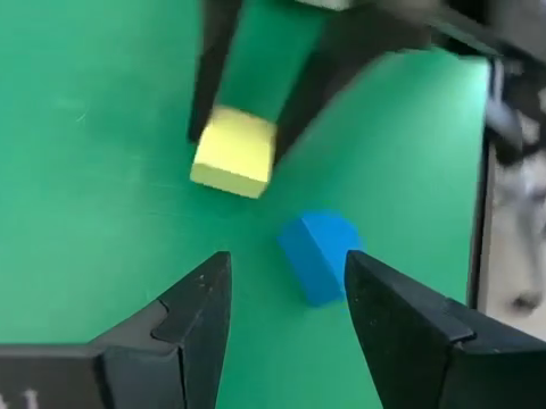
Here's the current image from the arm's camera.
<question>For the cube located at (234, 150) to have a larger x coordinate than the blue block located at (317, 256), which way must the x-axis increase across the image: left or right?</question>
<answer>Left</answer>
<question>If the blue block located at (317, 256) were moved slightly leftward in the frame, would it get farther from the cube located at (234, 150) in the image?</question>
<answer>No</answer>
